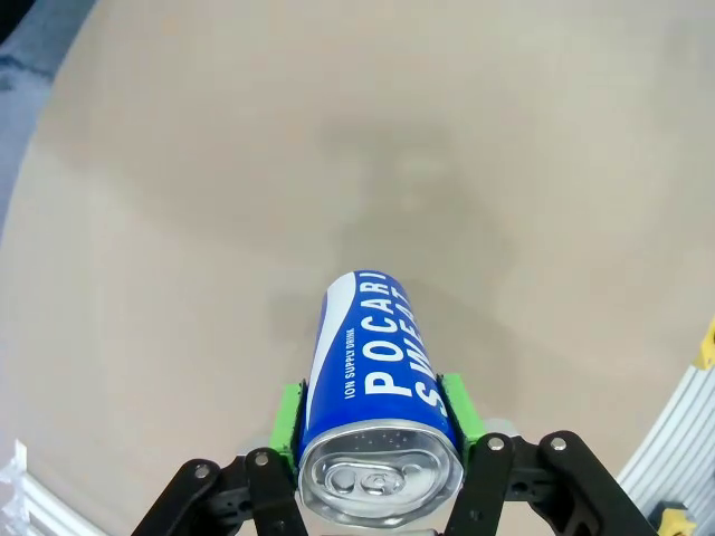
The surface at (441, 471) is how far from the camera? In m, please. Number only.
0.110
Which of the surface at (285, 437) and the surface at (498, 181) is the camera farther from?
surface at (498, 181)
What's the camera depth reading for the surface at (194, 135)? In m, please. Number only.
0.246
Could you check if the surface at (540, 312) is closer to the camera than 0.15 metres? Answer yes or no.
no
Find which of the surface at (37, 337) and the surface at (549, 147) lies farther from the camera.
surface at (37, 337)
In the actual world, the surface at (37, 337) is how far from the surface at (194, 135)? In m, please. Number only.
0.234
